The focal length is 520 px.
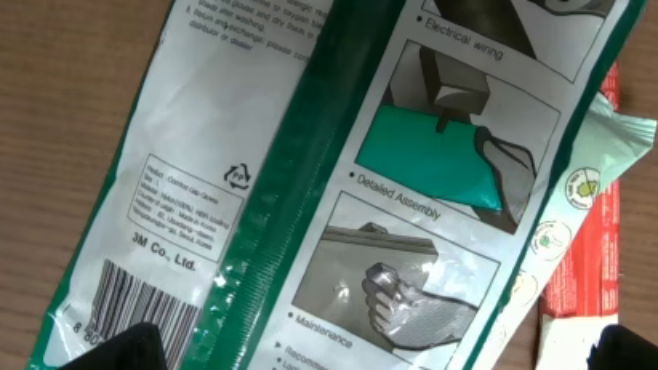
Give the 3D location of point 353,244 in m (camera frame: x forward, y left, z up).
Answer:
(0.153, -0.007, -0.017)

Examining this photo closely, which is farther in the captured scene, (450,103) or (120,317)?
(120,317)

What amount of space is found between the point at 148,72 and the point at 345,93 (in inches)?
2.68

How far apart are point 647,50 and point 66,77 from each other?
200 mm

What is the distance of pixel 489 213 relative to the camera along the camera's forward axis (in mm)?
145

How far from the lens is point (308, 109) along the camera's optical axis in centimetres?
15.3

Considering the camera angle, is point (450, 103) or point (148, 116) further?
point (148, 116)

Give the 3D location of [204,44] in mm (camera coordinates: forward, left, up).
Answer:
(160, 38, 43)

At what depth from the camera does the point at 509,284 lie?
149 mm

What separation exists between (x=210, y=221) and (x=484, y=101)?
0.292ft

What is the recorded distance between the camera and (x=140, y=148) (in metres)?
0.170

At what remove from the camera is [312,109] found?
6.00 inches

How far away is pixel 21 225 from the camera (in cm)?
18.8

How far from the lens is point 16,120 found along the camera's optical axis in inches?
7.17

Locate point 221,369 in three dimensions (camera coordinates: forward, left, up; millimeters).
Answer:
(167, 33, -57)

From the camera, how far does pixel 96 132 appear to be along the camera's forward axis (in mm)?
182

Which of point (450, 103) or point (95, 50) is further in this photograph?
point (95, 50)

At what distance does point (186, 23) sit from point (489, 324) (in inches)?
5.09

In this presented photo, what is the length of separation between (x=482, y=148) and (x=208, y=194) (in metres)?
0.083

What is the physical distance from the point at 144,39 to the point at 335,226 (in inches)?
3.56

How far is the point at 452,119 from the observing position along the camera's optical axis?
0.469 feet
